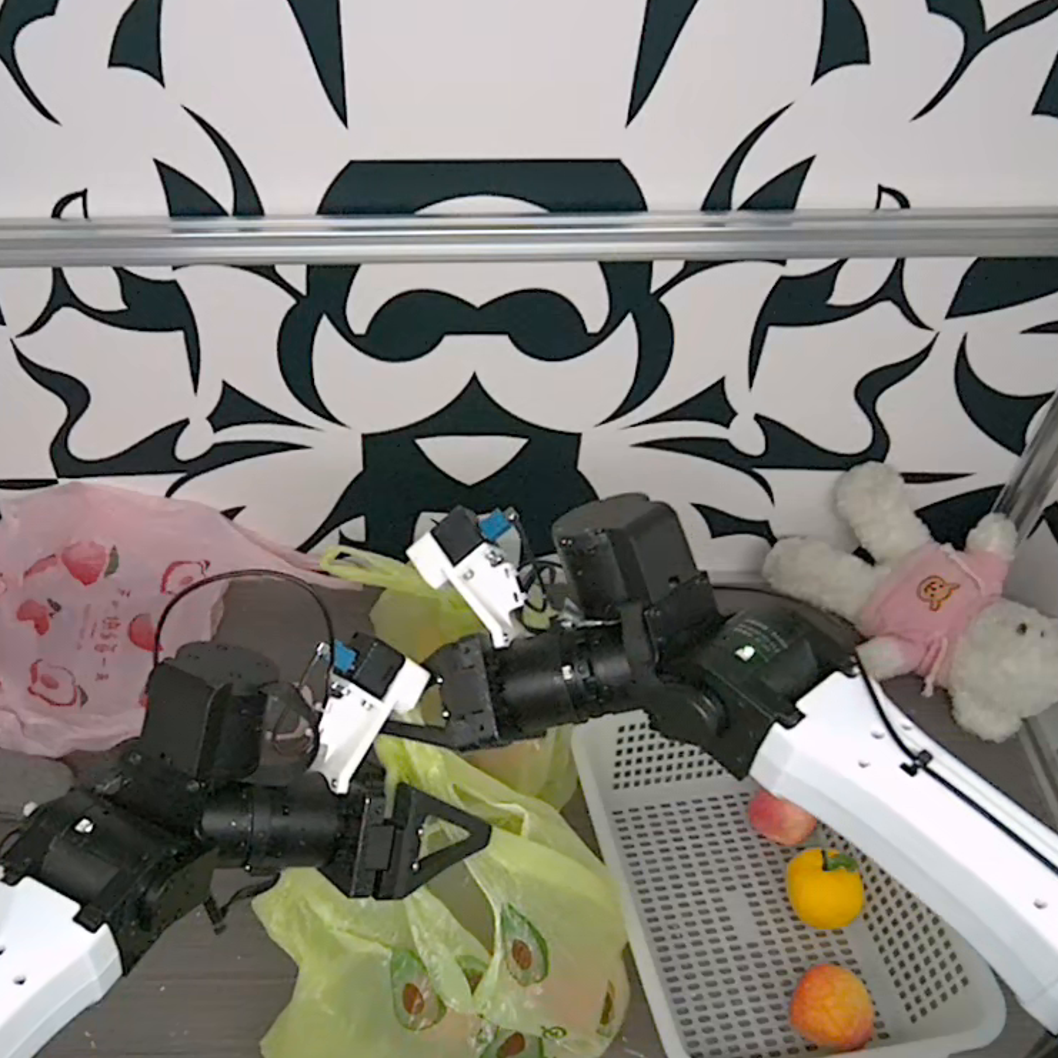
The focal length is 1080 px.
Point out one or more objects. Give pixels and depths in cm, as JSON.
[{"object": "orange peach", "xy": [831, 1008], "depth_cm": 84.9}, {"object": "white plush bunny pink shirt", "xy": [944, 614], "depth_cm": 109.6}]
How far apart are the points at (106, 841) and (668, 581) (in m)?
0.32
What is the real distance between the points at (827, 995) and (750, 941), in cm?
10.4
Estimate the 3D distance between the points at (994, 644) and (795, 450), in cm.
28.2
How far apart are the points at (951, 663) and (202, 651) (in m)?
0.82
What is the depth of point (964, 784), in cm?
50.1
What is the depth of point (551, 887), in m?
0.73
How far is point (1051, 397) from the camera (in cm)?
109.0
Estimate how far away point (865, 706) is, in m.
0.53
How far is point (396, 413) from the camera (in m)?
1.10
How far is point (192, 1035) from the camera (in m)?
0.90
